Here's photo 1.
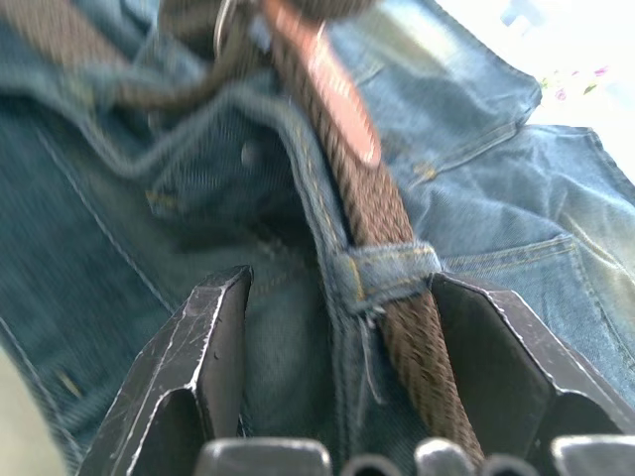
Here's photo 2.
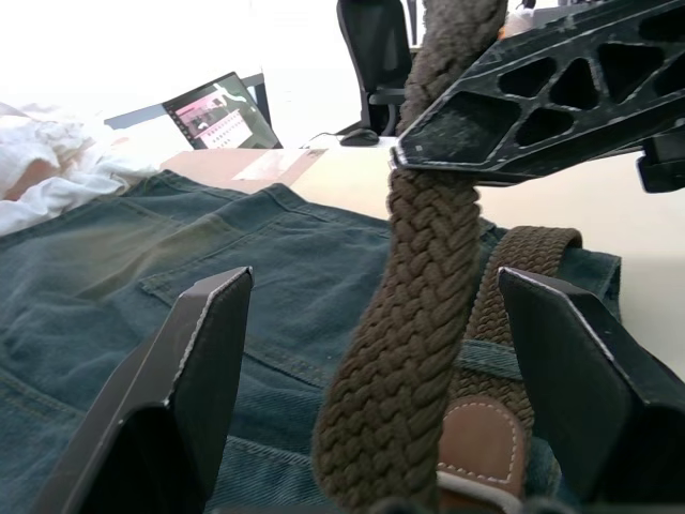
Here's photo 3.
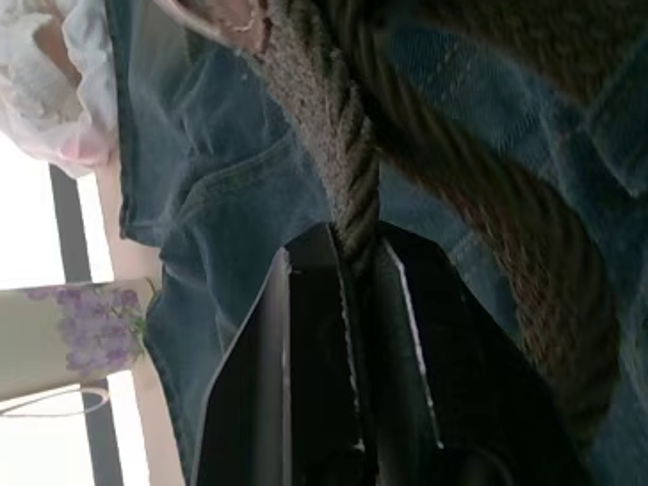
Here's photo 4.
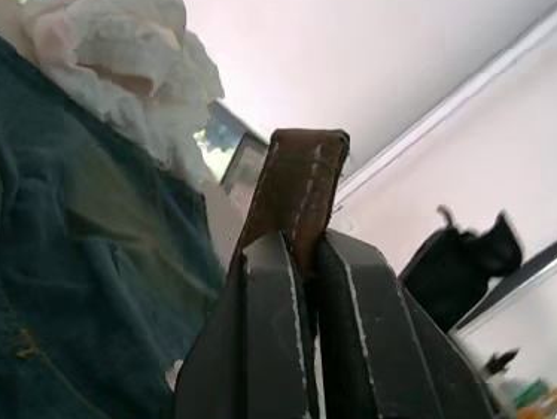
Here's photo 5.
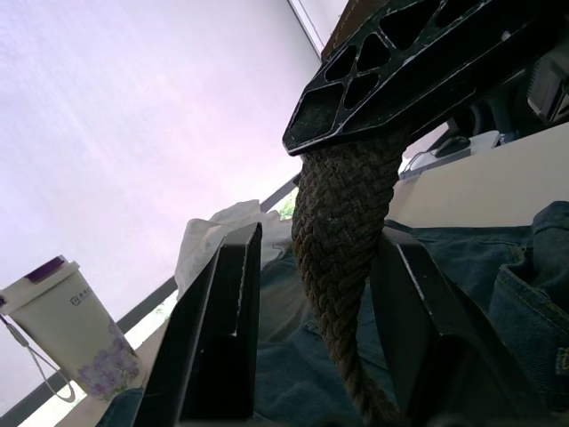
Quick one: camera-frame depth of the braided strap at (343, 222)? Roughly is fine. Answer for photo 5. around 9 centimeters
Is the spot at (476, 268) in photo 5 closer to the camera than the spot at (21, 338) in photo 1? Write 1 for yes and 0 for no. 0
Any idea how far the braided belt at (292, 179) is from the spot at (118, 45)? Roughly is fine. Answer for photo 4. around 48 centimeters
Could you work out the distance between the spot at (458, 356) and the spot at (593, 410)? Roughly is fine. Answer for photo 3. around 3 centimeters
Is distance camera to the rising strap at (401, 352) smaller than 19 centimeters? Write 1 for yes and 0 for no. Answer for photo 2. 1
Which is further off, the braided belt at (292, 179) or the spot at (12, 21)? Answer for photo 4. the spot at (12, 21)
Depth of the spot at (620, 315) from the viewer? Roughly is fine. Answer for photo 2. around 22 centimeters
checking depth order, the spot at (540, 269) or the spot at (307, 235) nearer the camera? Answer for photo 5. the spot at (307, 235)
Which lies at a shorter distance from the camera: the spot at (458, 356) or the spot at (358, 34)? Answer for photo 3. the spot at (458, 356)
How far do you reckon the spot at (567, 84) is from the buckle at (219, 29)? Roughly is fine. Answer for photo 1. around 44 centimeters
